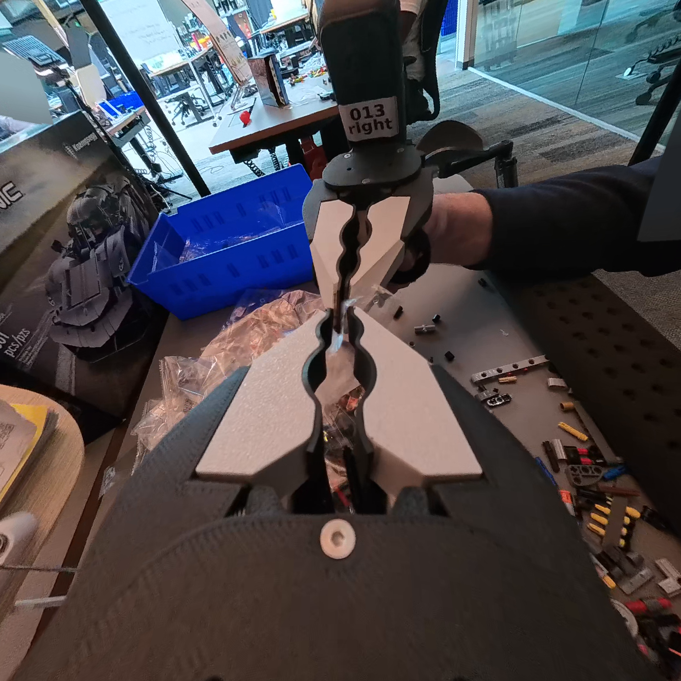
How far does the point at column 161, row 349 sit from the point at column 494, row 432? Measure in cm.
49.9 cm
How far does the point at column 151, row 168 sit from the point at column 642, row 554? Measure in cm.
407.8 cm
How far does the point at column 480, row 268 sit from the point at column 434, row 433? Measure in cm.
32.1 cm
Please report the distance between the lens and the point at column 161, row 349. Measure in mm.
453 mm
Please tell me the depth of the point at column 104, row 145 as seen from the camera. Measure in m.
0.454 m
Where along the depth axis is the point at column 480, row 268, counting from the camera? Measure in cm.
33.9 cm
